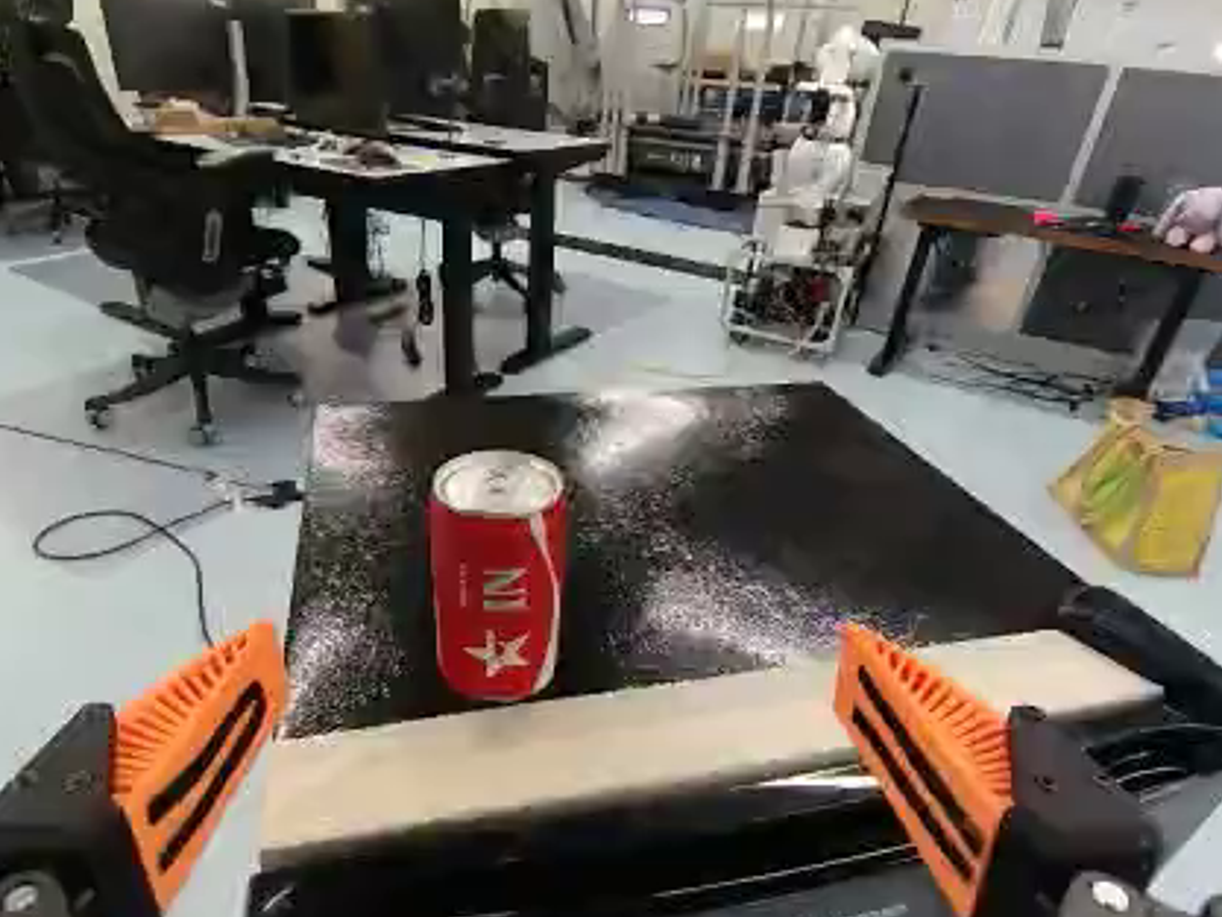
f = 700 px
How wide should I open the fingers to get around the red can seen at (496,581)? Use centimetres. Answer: 5.8 centimetres
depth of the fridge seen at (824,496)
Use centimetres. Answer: 49.9 centimetres
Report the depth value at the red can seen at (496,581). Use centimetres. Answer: 28.8 centimetres
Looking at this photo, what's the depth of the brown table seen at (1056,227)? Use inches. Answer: 100.3 inches
